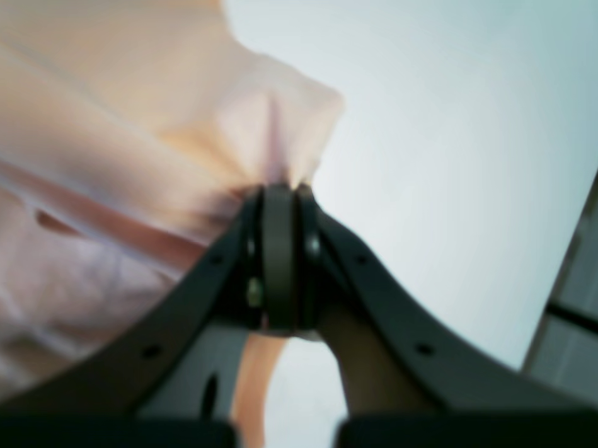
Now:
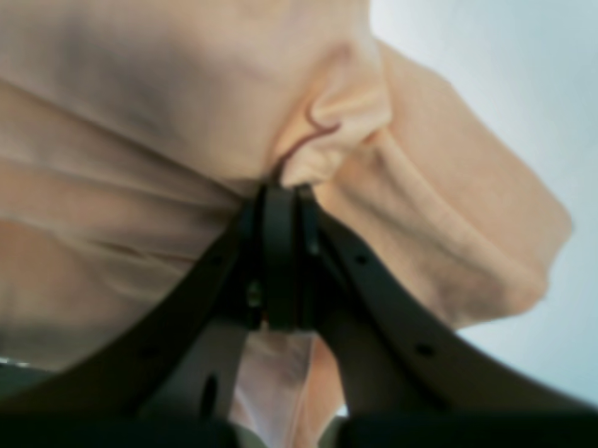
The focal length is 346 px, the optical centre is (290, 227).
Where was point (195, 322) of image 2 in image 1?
on the gripper
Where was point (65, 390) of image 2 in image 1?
on the gripper
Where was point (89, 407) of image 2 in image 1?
on the gripper
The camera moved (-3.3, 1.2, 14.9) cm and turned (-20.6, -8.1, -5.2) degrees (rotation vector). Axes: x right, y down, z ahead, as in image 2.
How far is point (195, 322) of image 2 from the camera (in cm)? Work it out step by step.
Match in image 1: it moves with the camera, so can't triangulate
Depth by eye ~ 6.4 cm
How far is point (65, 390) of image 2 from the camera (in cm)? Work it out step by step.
Match in image 1: it moves with the camera, so can't triangulate
Depth by eye ~ 4.9 cm
